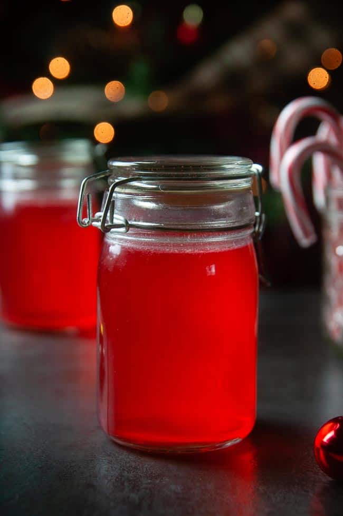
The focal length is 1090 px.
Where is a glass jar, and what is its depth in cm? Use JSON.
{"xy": [177, 301], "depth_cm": 50.8}
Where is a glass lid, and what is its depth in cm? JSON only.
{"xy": [182, 166], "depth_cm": 50.8}
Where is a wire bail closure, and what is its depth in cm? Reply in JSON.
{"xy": [124, 225], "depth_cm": 51.6}
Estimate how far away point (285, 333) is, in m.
0.71
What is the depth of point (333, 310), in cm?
65.6
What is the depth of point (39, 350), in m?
0.68
